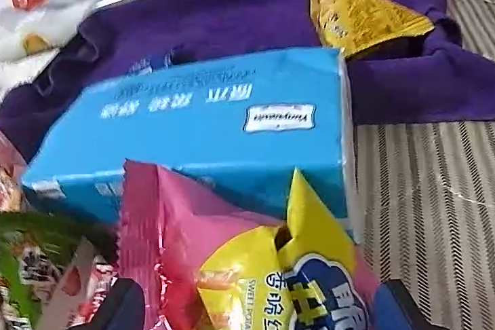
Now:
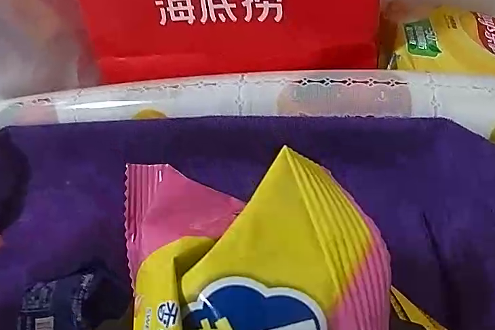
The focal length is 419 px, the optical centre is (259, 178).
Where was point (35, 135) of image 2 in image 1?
[120, 10]
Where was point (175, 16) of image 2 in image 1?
out of view
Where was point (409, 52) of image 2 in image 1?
out of view
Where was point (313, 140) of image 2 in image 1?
out of view
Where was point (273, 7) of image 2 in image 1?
out of view
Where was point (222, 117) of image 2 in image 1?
out of view
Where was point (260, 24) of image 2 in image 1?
out of view
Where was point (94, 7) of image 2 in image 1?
out of view
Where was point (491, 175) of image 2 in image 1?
out of view
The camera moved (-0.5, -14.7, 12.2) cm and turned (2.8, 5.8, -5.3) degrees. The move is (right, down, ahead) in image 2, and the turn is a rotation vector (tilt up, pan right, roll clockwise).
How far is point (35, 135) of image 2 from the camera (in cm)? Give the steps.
Same point in image 1: (120, 10)
Lens distortion: too large to triangulate
Estimated depth ~ 28.4 cm
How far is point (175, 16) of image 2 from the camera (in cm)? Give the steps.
Same point in image 1: out of view, so can't triangulate
Estimated depth ~ 28.6 cm
